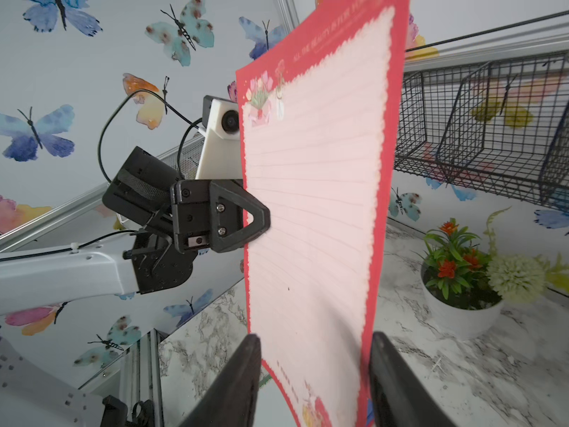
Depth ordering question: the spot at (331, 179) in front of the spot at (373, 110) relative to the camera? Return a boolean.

False

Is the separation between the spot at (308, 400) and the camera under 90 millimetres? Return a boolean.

False

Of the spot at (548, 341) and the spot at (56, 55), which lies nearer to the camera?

The spot at (548, 341).

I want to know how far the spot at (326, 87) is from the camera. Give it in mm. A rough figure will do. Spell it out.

One hundred fifteen millimetres.

